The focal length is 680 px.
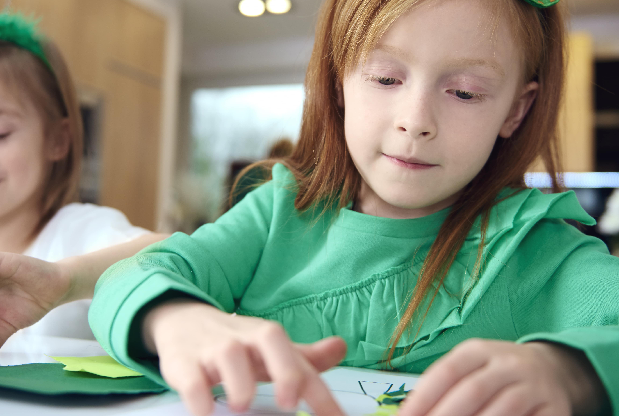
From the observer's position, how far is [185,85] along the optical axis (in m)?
5.62

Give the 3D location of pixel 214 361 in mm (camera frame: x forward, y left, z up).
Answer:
(389, 54, -87)

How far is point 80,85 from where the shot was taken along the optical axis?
3.48 meters

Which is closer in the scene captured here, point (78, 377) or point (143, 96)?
point (78, 377)

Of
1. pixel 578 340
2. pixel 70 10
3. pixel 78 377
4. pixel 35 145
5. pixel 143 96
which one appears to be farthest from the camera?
pixel 143 96

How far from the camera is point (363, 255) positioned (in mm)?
689

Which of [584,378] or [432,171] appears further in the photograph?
[432,171]

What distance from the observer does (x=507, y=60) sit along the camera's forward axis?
639mm

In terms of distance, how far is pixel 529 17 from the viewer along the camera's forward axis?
667 millimetres

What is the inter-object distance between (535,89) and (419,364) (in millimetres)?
316

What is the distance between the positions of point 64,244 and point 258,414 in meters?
0.71

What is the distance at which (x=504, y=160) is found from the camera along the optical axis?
2.41 ft

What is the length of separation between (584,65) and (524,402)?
427 centimetres

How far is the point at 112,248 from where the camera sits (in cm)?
82

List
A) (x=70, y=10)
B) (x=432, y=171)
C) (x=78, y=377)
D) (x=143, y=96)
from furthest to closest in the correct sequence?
(x=143, y=96)
(x=70, y=10)
(x=432, y=171)
(x=78, y=377)

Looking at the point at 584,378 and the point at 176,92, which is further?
the point at 176,92

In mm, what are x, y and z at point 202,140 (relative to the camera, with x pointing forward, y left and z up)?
(5580, 883, 556)

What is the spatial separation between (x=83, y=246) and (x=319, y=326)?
49cm

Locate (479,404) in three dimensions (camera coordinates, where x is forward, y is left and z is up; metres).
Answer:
(0.35, -0.09, -0.10)

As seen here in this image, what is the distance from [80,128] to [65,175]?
0.28 ft

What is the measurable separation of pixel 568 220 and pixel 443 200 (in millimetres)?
424

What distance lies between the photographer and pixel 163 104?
4.20 m

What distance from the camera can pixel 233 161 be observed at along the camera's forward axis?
309 cm
